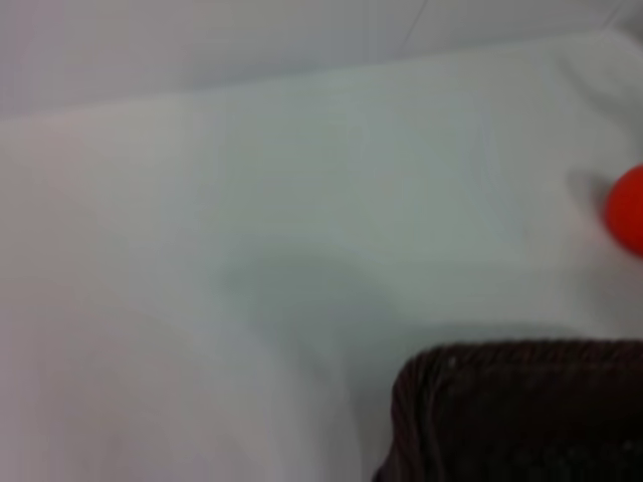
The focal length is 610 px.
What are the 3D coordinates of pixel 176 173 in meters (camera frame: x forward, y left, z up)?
(0.447, 0.101, 0.051)

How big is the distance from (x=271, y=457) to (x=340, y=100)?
1.110ft

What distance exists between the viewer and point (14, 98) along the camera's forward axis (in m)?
0.433

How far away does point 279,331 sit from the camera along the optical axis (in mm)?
388

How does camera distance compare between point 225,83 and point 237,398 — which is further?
point 225,83

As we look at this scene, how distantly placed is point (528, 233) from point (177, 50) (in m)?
0.317

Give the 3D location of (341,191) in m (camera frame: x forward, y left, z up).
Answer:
(0.486, -0.021, 0.042)

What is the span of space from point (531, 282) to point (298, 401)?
0.218 metres

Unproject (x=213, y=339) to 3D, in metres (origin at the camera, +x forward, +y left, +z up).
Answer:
(0.372, 0.062, -0.059)

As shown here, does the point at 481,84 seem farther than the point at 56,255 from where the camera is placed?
Yes

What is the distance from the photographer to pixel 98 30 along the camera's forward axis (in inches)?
16.62

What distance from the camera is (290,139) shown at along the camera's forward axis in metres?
0.511

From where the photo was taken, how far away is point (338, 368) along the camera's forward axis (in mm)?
390

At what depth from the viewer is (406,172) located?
523mm

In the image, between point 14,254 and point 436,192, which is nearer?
point 14,254

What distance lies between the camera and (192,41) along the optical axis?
469mm

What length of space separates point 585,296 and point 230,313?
11.21 inches

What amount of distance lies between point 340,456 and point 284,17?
0.337 m

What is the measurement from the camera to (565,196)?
553 mm

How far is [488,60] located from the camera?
26.19 inches

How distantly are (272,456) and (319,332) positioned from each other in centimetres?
8.4
